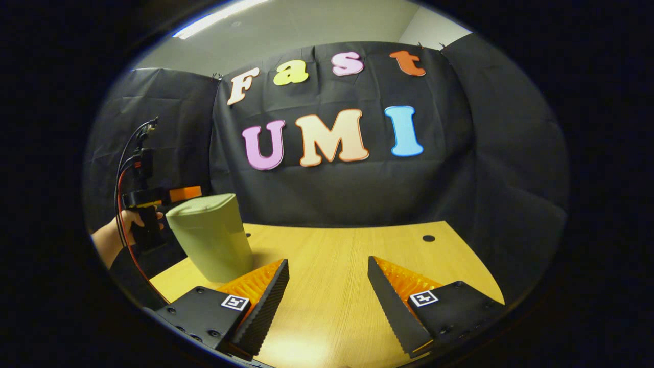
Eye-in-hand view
### How far away from the viewer does the wooden table located at (352,260) sit?
21.0 inches

### How far away from the viewer does the pale green desktop bin located at (211,244) sit?
14.1 inches

### How far away from the viewer does the spot at pixel (280,159) sit?
35.1 inches

### How far away from the viewer does the spot at pixel (192,222) sit?
12.5 inches

